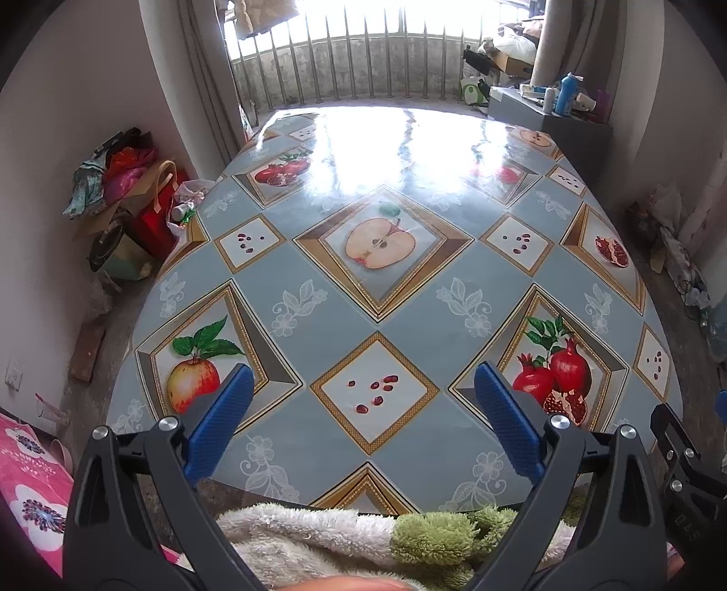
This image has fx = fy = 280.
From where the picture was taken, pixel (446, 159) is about 14.0 inches away.
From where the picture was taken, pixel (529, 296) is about 8.7 inches away.
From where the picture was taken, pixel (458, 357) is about 7.7 inches away.
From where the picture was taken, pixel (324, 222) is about 11.6 inches away.
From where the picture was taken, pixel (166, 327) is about 8.8 inches away.
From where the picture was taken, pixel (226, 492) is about 5.6 inches away.
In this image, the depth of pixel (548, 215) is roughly 11.0 inches.
